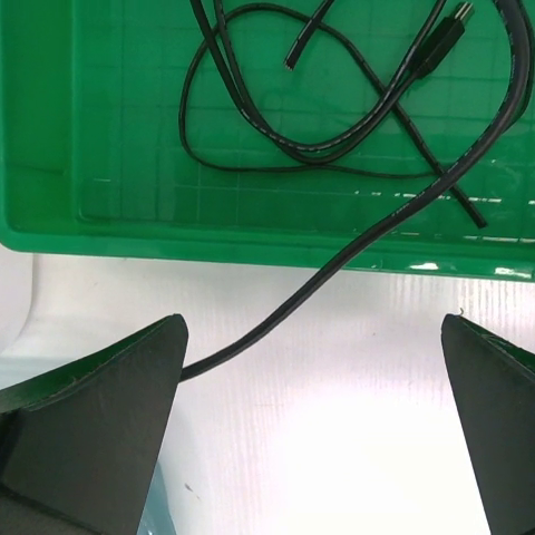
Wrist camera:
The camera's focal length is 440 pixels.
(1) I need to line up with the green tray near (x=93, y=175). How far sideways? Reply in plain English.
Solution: Something like 6.1 inches left.
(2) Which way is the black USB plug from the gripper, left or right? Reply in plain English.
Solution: I'd say right.
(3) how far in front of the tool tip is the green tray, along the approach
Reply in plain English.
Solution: Looks like 6.4 inches.
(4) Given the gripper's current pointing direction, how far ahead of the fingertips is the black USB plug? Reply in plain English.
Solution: Looks like 8.0 inches.
